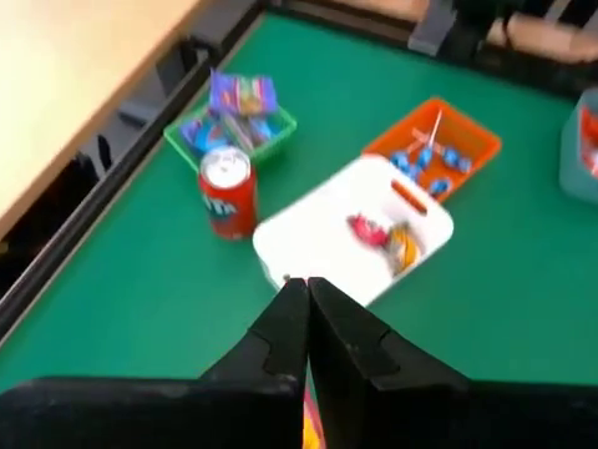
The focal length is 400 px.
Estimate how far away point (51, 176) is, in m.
0.591
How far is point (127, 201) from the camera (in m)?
0.571
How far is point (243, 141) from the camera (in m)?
0.541
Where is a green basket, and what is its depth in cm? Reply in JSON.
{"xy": [282, 120], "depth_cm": 56.5}
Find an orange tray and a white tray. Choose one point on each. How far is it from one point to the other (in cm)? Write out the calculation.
Orange tray: pixel (462, 135), depth ≈ 55.4 cm
White tray: pixel (307, 245), depth ≈ 51.1 cm
Difference in the image plane ≈ 26.7 cm
Depth difference = 55.4 - 51.1 = 4.3 cm
Total distance = sqrt(difference in the image plane^2 + depth difference^2) = sqrt(26.7^2 + 4.3^2) = 27.0 cm
